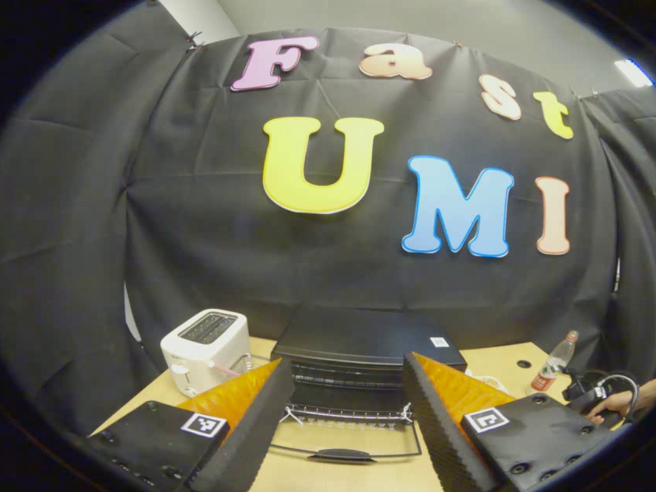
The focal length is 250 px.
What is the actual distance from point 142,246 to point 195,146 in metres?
0.41

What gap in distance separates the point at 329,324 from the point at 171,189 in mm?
672

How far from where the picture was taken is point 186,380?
36.9 cm

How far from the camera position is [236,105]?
26.50 inches

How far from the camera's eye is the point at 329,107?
0.65 meters

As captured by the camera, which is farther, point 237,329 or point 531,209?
point 531,209

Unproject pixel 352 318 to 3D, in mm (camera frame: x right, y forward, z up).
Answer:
(53, 534, -183)

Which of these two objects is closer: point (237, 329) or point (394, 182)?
point (237, 329)

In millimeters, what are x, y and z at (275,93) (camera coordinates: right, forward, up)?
(-181, 662, 566)

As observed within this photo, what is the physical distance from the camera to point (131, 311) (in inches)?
27.12

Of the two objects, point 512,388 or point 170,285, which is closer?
point 512,388

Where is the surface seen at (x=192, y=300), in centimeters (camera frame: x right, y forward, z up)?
(-45.9, 73.5, -20.4)

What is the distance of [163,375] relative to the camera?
0.44 metres

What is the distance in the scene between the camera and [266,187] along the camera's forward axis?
2.211 feet

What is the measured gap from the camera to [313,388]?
46.2cm

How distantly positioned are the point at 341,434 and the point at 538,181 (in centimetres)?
97.7

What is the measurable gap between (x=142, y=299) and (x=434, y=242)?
0.99m

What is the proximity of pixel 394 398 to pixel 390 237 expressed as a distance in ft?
1.52

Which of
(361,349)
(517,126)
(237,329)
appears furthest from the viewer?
(517,126)

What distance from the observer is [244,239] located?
698 mm

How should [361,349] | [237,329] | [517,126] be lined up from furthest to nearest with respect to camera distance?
[517,126], [237,329], [361,349]

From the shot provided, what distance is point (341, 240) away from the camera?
0.68 m

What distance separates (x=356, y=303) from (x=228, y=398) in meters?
0.62
